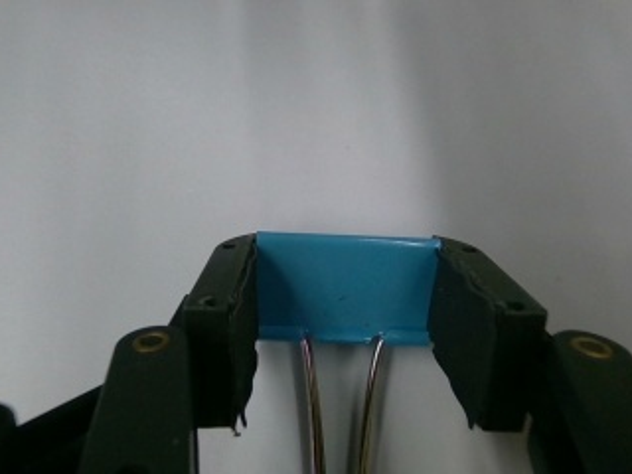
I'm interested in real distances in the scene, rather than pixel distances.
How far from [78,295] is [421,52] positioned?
0.420ft

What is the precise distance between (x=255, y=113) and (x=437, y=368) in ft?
0.299

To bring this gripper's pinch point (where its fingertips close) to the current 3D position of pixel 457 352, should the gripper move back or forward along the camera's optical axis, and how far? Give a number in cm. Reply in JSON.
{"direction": "back", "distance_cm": 3.6}

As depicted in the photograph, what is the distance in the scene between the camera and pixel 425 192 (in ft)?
0.403

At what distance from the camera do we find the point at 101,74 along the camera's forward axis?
0.469 feet

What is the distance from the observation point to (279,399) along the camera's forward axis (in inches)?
4.22

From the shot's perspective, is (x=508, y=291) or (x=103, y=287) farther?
(x=103, y=287)

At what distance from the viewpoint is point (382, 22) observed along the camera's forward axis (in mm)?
143

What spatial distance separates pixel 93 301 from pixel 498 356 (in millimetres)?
104

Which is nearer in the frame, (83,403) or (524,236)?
(83,403)

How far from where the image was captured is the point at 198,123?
0.442ft

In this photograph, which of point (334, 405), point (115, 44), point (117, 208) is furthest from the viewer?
point (115, 44)

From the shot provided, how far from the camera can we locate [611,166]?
12.2 centimetres

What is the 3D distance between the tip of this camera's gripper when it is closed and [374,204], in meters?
0.023

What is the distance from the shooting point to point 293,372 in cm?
10.9

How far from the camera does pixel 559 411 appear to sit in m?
0.059

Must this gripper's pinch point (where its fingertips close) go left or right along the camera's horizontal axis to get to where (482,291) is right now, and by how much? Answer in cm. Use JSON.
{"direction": "right", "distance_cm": 2.2}

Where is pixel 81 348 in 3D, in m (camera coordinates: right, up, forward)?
(-0.064, -0.030, 0.114)

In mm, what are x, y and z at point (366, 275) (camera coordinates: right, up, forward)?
(10, -8, 85)

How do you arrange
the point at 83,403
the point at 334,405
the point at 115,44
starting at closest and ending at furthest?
the point at 83,403 < the point at 334,405 < the point at 115,44

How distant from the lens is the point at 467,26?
140 mm

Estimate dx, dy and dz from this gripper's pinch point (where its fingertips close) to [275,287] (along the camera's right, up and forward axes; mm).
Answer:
(-13, -2, -24)

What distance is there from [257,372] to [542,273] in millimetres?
78

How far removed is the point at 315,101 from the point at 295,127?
0.011 meters

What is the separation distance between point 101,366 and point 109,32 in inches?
4.50

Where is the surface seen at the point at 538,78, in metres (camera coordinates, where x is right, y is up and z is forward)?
(0.068, 0.049, 0.133)

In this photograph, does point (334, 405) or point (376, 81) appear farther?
point (376, 81)
